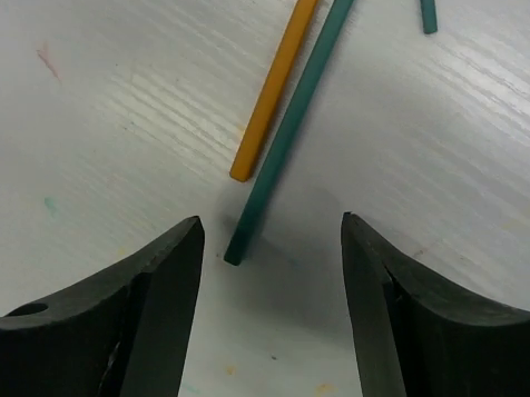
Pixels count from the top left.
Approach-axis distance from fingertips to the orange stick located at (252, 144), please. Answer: Around 23 mm to go.
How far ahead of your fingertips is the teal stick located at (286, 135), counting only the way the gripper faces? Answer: Still 24 mm.
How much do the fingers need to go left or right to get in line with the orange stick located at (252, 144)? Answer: It's 7 mm left.
